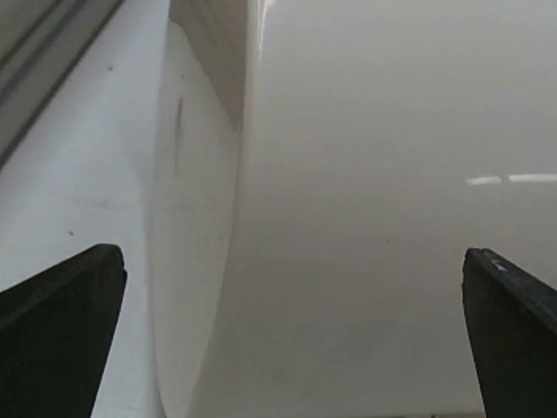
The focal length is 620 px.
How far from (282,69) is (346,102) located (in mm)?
19

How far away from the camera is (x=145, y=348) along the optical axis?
345mm

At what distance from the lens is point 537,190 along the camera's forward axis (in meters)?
0.176

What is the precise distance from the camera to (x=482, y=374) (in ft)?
0.428

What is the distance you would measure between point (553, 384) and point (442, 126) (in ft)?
0.298

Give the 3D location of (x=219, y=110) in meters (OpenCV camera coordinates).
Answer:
(-0.017, -0.029, 0.185)

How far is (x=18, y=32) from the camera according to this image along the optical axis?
480mm

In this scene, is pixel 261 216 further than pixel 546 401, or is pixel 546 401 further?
pixel 261 216

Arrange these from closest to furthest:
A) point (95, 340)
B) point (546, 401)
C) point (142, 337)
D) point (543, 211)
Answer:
point (546, 401) < point (95, 340) < point (543, 211) < point (142, 337)

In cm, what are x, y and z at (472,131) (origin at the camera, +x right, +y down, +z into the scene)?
(5.4, -2.2, 17.0)

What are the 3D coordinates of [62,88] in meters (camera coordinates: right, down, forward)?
(-0.156, -0.087, 0.452)

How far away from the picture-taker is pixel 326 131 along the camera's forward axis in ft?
0.524

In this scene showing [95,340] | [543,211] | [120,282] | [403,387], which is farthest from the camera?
[403,387]

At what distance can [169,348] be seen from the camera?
0.263 meters

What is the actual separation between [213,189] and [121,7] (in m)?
0.399

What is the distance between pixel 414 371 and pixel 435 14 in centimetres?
12.1

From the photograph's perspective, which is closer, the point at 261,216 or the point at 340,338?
the point at 261,216

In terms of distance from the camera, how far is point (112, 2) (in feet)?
1.747

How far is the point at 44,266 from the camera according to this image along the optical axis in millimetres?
361

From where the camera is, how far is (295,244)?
0.541 feet

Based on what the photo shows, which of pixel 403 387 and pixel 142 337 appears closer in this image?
pixel 403 387

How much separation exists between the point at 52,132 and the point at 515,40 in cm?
33.2

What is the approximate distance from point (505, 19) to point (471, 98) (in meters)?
0.029
